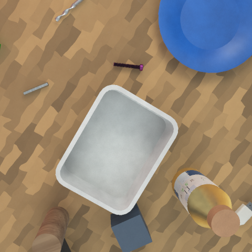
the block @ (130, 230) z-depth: 15.5 in.
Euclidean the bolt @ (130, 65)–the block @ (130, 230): 8.8 in.
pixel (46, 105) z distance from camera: 16.1 in.
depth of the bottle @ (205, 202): 12.9 in.
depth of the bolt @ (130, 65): 16.0 in.
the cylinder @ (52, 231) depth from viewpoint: 13.8 in.
